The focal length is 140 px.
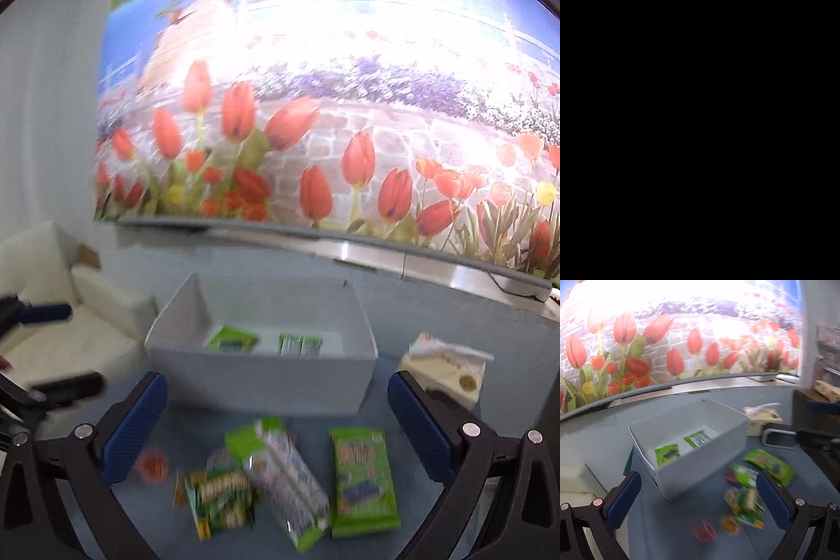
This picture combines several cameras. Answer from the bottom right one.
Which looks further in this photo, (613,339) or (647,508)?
(613,339)

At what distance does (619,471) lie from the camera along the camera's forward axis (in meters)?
0.632

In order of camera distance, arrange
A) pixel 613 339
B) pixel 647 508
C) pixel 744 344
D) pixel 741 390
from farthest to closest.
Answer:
pixel 741 390 > pixel 744 344 > pixel 613 339 > pixel 647 508

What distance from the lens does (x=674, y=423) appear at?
0.465m

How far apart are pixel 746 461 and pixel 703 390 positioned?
32.0 centimetres

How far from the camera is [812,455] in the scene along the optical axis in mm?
1060

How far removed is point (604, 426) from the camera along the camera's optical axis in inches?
19.69

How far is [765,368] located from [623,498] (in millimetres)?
720

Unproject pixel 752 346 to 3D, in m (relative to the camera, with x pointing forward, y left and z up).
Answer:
(0.520, -0.227, 0.322)

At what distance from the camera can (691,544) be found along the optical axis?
0.193 meters

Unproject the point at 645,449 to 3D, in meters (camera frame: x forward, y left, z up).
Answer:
(0.424, 0.179, -0.093)

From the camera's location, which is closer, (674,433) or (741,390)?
(674,433)

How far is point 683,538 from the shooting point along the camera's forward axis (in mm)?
204

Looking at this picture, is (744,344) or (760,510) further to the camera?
(744,344)

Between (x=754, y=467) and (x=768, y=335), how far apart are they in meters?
0.581

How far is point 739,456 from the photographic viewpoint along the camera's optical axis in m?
0.406

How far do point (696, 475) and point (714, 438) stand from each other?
0.326 feet

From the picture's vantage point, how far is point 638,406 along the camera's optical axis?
512 mm

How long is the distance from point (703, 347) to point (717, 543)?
573mm

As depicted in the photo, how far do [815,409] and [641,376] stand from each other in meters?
0.490

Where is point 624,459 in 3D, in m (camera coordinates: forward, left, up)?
(0.603, 0.380, -0.192)

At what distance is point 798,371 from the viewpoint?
26.19 inches

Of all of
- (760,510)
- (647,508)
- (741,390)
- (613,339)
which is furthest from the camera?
(741,390)
